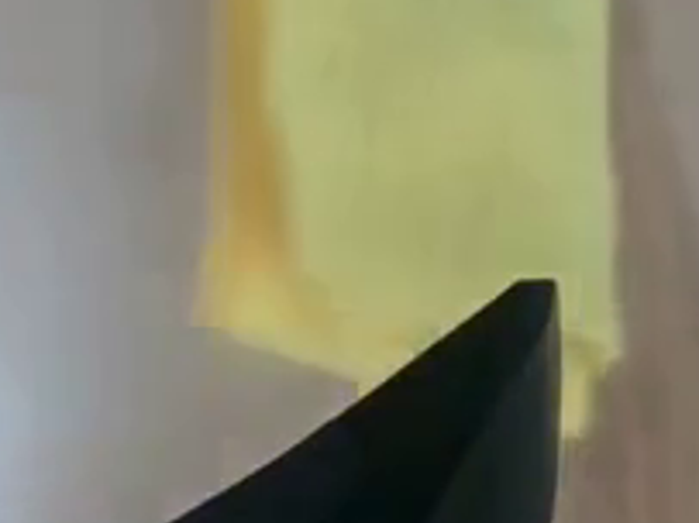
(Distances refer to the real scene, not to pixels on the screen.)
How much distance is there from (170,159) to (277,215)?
0.026 metres

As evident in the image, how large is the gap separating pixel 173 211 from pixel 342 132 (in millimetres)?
34

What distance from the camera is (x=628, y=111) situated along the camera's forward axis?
21.3cm

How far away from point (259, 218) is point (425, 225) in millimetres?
27

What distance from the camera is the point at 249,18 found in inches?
7.68

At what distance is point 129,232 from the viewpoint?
20.2cm

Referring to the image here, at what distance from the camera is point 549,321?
0.094m

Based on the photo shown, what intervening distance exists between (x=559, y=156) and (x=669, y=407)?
5.1 centimetres

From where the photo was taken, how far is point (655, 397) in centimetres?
20.4

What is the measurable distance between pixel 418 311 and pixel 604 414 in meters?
0.042

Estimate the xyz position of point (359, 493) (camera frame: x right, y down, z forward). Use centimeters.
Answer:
(0.1, 1.3, 6.7)

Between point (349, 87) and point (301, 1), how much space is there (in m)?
0.016

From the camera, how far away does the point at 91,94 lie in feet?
0.674

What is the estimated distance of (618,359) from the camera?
20.4 centimetres

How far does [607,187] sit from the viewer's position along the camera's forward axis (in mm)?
203

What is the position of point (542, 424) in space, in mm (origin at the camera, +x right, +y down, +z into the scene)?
(16, 13, 90)

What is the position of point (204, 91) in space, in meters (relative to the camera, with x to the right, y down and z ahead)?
(-0.025, -0.031, 0.207)

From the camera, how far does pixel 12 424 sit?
0.196 meters
